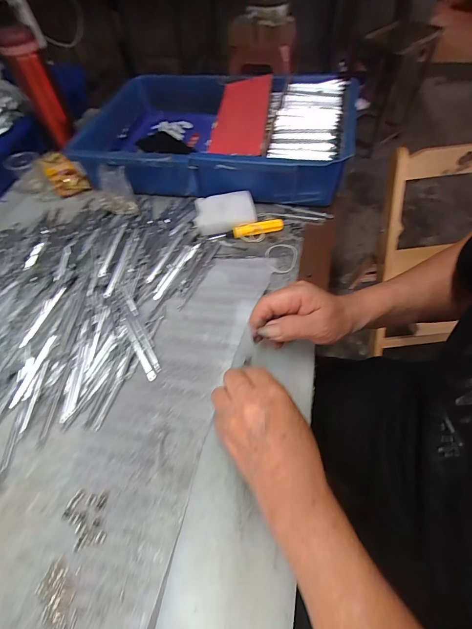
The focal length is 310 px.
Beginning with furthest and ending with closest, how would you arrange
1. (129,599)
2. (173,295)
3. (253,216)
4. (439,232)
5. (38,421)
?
(439,232) > (253,216) > (173,295) > (38,421) > (129,599)

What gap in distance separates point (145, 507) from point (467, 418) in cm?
25.9

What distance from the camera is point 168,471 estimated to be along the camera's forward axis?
280 millimetres

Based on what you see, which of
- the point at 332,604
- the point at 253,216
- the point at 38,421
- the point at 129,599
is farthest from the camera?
the point at 253,216

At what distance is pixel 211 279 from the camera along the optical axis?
0.40 metres

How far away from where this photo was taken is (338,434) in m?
0.41

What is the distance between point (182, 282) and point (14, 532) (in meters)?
0.28

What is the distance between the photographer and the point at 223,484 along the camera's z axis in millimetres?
267

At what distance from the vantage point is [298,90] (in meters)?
0.51

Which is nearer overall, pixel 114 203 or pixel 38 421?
pixel 38 421

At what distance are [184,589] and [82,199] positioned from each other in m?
0.54

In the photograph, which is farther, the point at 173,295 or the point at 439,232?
the point at 439,232

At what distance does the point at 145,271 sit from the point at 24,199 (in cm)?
30.3

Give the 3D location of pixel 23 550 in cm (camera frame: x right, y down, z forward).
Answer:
(-17.4, 19.3, 25.4)

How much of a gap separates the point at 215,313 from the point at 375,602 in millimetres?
271

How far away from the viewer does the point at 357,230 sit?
1.25 meters

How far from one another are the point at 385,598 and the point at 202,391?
0.661ft

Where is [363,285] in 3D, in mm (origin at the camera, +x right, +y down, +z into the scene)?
(453, -103, 1107)

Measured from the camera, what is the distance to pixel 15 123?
53.6 centimetres

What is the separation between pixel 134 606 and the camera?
230 millimetres

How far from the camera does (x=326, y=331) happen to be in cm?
27.8

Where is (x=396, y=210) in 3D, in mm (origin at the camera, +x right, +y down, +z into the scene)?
(372, -243, 724)

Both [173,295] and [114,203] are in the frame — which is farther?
[114,203]
